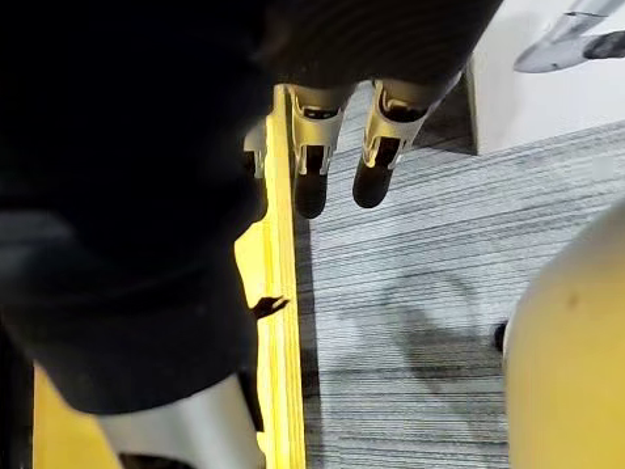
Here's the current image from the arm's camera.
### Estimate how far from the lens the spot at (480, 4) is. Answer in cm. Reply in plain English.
6.7cm, roughly.

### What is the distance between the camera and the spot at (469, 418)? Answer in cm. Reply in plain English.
53.0cm, roughly.

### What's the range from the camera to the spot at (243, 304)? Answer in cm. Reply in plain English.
Roughly 7.1cm from the viewpoint.

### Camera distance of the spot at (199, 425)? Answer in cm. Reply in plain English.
6.7cm, roughly.

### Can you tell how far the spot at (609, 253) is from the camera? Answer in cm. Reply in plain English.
I'd say 13.7cm.

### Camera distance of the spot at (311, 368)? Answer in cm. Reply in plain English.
Around 62.6cm.

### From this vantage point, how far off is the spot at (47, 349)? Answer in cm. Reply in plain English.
Looks like 5.8cm.

